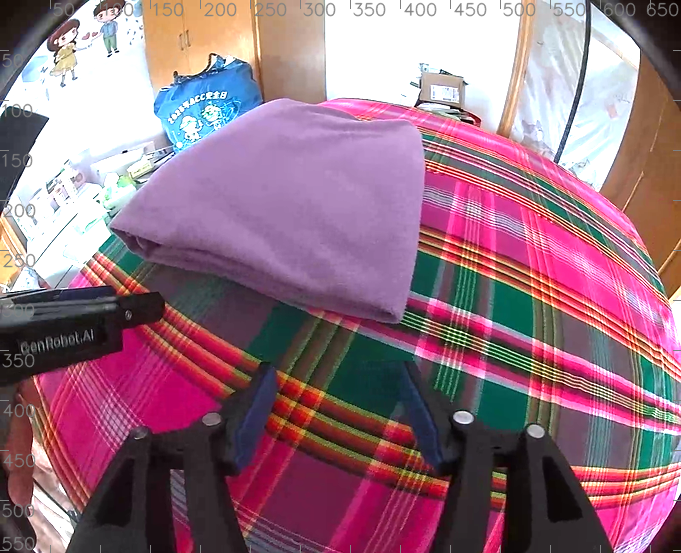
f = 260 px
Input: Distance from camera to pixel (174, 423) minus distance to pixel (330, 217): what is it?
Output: -4.3 centimetres.
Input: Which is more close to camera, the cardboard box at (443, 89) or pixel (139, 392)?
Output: Pixel (139, 392).
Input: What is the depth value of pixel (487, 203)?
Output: 24.1 centimetres.
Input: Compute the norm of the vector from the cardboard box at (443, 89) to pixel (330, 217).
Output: 134.6 centimetres.
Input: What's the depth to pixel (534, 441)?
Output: 6.3 centimetres.
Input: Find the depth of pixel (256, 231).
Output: 14.8 centimetres.
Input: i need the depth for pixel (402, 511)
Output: 9.4 centimetres.
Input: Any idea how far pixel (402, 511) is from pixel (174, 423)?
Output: 13.1 centimetres.
